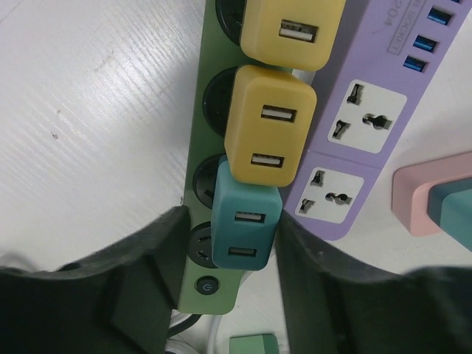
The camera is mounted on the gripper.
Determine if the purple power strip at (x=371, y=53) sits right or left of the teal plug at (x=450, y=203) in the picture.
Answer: Left
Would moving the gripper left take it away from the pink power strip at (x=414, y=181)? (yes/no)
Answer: Yes
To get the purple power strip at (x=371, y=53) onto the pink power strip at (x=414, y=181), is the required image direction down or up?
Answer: Down
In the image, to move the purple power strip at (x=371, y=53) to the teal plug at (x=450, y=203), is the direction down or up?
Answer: Down
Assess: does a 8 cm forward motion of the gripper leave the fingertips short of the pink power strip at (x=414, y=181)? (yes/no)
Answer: No
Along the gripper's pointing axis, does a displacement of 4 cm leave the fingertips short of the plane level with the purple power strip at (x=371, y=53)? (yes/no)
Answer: Yes
